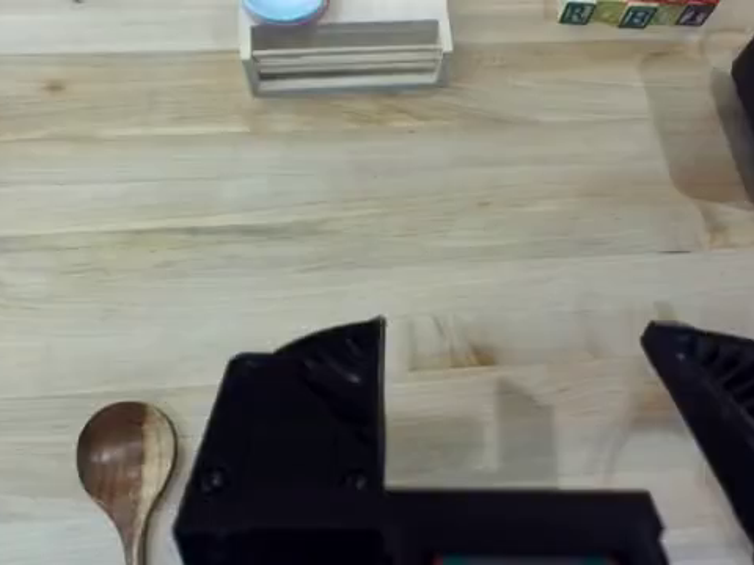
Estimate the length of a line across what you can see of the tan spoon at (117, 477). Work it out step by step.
Actual size ≈ 6.5 cm
Edges: (77, 466), (161, 491)
Size in pixels = √((161 − 77)² + (491 − 466)²) = 88 px
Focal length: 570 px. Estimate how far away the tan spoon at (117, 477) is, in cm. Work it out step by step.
Distance = focal length × actual size / size in pixels = 570 × 6.5 / 88 = 42.1 cm
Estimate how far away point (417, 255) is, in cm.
50.1
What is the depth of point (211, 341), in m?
0.469
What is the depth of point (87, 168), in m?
0.508
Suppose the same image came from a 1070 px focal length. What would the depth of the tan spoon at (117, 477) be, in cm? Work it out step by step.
Distance = focal length × actual size / size in pixels = 1070 × 6.5 / 88 = 79.0 cm
